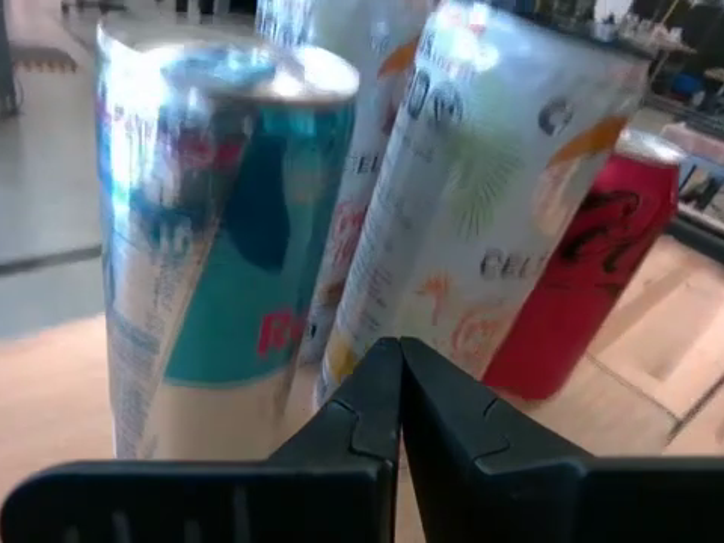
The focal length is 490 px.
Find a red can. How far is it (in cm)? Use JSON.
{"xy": [629, 205], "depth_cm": 17.0}
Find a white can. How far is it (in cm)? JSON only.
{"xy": [525, 91], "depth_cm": 10.5}
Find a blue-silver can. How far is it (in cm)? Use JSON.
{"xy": [220, 133], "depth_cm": 8.1}
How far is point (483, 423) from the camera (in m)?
0.067
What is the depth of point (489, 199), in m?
0.119
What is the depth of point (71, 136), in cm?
239.8
